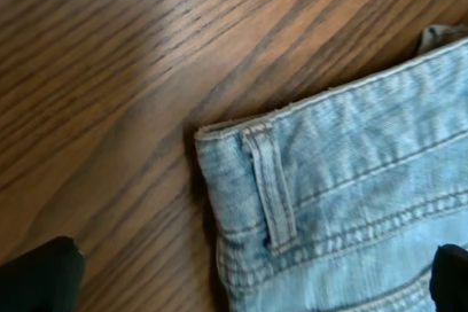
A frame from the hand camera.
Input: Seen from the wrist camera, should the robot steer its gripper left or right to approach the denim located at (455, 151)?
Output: right
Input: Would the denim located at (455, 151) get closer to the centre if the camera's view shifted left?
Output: no
